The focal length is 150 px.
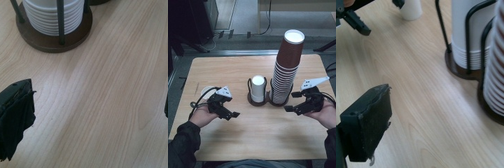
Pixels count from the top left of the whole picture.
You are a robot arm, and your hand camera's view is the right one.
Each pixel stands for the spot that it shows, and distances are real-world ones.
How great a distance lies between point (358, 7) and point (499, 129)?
0.553 meters

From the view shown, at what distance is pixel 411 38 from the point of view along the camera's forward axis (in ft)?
1.210

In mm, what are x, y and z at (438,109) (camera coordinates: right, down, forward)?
(32, 43, 254)

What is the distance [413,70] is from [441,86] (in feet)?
0.235

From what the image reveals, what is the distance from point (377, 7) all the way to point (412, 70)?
30.3cm

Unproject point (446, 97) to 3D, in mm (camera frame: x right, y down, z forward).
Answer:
(46, 23, 262)

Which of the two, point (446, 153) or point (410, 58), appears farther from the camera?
point (410, 58)

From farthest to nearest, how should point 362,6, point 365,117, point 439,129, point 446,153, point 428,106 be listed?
point 362,6, point 428,106, point 439,129, point 446,153, point 365,117

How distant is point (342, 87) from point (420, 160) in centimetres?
23.5

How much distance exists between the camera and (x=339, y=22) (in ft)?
1.652

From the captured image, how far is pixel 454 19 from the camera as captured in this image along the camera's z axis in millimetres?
210

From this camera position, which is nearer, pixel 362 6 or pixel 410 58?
pixel 410 58

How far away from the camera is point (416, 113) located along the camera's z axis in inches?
10.39

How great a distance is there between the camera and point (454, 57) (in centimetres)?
27.5

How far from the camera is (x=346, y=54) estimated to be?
406 millimetres

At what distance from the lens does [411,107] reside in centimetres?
27.2

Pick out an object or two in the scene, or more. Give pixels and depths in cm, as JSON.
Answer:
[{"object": "white cup", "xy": [411, 8], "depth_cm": 38.4}, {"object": "white cups", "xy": [459, 32], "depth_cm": 21.3}]

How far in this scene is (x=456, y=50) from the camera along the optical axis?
0.807 feet
